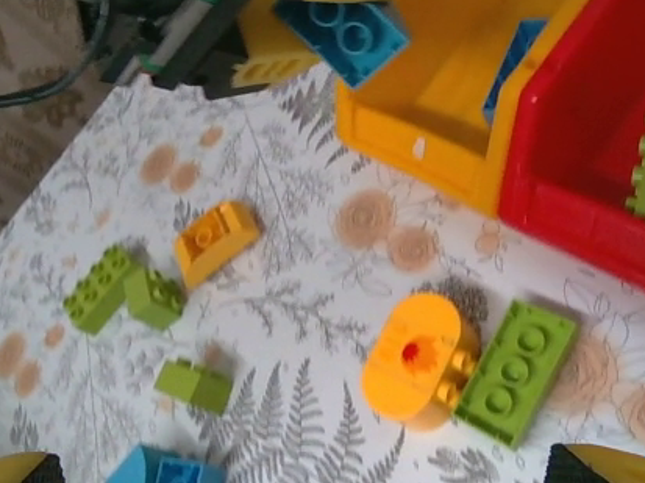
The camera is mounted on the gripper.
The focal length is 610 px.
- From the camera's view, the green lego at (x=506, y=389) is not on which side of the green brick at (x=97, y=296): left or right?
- Left
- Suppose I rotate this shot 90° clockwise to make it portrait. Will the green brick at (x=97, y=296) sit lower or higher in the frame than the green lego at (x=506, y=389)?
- Higher
